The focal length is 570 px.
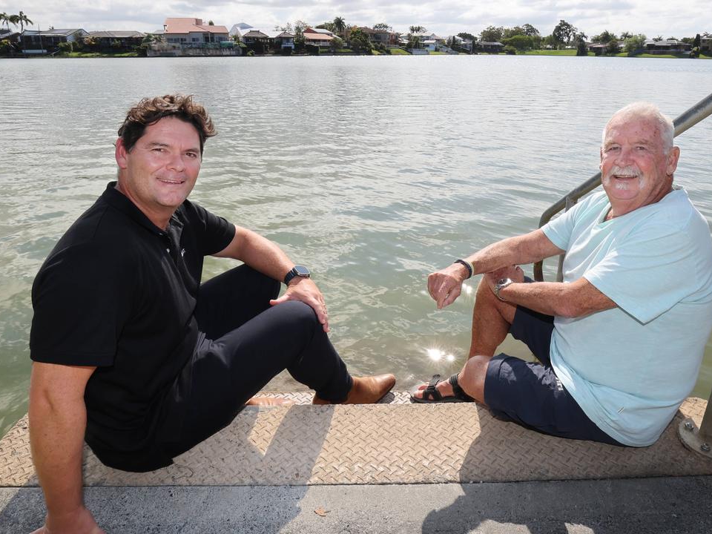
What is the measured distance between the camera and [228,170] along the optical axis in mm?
12353

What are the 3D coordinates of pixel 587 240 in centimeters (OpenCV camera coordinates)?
(111, -13, 267)

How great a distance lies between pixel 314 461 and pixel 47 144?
15592 millimetres

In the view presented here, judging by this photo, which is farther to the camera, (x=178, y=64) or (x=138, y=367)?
(x=178, y=64)

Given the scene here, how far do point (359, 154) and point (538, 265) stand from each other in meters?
10.8

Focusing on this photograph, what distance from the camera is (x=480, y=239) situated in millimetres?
7826

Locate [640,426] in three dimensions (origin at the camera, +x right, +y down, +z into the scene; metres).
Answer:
(1.18, 0.66, 2.30)

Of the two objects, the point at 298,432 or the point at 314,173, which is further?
the point at 314,173

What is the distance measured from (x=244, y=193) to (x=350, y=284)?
14.7ft

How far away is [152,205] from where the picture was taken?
2.41m

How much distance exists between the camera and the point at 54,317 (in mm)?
1867

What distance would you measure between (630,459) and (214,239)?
92.0 inches

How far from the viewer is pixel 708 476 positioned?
226cm

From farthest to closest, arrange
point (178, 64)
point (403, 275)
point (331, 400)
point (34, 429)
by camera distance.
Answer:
point (178, 64) → point (403, 275) → point (331, 400) → point (34, 429)

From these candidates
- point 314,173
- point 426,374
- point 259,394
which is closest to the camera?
point 259,394

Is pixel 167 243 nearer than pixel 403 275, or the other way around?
pixel 167 243

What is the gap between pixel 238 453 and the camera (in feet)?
8.22

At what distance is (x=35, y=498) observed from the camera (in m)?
2.28

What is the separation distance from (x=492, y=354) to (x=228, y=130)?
16.7m

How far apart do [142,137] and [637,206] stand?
216cm

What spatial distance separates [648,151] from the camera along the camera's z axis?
7.98ft

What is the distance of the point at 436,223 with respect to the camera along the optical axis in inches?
335

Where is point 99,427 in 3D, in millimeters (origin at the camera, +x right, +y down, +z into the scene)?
(-973, 613, 2261)
